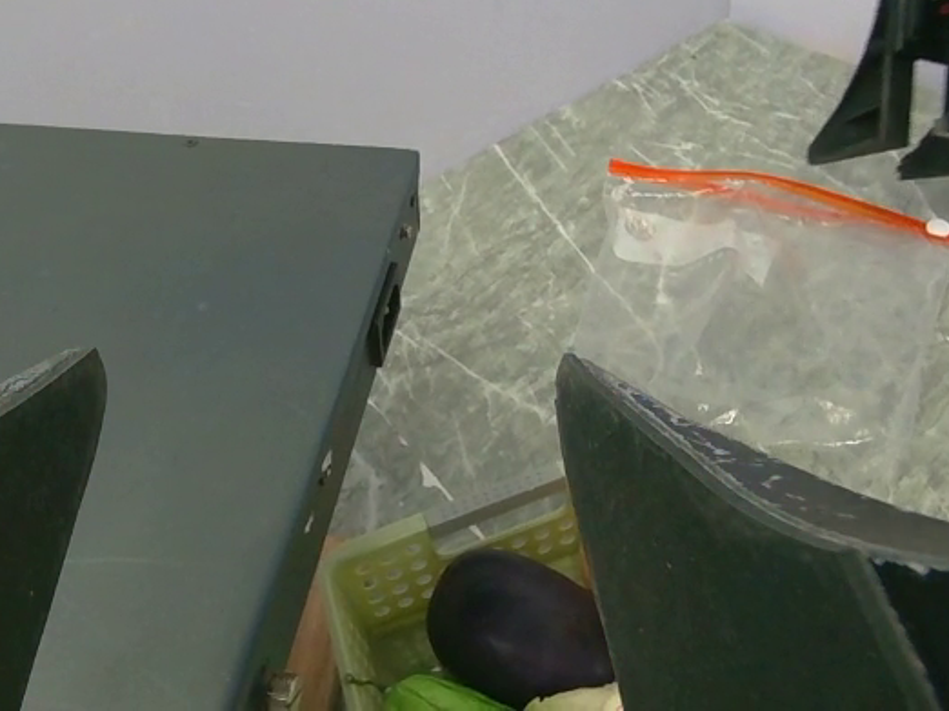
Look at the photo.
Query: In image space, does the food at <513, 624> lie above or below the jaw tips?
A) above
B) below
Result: B)
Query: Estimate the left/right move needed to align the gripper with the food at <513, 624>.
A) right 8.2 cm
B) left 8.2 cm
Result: A)
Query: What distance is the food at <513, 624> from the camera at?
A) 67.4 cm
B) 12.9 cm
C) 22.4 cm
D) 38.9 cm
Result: D)
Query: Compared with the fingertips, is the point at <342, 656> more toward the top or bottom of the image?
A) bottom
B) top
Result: A)
